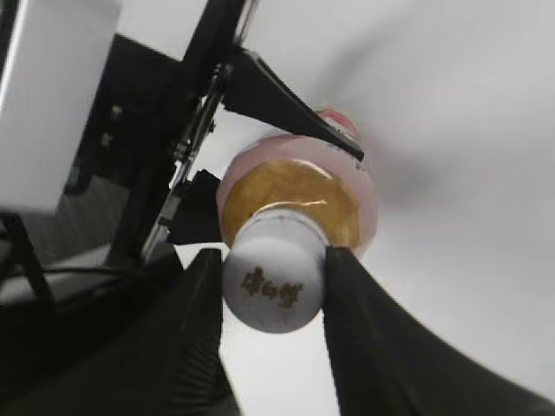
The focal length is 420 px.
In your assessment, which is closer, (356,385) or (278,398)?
(356,385)

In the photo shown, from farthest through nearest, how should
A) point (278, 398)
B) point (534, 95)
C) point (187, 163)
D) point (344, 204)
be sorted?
point (278, 398) > point (534, 95) > point (187, 163) > point (344, 204)

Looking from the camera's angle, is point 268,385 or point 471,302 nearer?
point 471,302

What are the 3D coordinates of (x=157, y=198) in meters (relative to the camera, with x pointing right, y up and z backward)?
(-0.055, -0.003, -0.190)

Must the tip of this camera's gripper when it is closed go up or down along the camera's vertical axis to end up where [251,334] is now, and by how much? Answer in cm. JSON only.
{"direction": "down", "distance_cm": 8.5}

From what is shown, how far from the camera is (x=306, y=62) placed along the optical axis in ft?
1.091

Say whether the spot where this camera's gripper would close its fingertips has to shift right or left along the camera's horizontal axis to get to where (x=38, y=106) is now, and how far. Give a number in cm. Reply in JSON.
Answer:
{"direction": "left", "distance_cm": 5.8}

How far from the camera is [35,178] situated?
0.367 feet

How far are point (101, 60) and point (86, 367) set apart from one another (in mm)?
75

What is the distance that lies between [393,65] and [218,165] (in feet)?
0.518

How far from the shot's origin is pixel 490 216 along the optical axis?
0.291m

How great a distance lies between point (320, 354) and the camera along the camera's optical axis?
31.5cm

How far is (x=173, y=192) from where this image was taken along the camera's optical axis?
0.631 ft

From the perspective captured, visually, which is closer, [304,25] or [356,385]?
[356,385]

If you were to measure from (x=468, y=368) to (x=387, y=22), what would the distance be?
0.977 feet

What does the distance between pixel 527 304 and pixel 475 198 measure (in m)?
0.076

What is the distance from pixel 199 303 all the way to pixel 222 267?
2.4 cm

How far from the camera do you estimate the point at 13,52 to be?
0.098 metres

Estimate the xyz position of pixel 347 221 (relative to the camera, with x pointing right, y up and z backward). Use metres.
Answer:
(0.022, -0.010, -0.139)

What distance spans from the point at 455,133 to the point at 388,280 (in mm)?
114

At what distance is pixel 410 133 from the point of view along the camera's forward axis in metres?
0.307

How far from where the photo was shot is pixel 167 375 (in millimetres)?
65

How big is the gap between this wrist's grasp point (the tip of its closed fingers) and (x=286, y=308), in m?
0.012

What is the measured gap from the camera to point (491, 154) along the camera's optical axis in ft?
0.960

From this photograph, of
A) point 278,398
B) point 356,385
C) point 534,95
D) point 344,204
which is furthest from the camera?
point 278,398

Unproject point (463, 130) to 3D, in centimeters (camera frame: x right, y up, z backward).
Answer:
(12.8, 4.3, -29.8)

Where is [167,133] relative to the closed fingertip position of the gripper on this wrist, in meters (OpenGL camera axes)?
(-0.045, 0.050, -0.054)
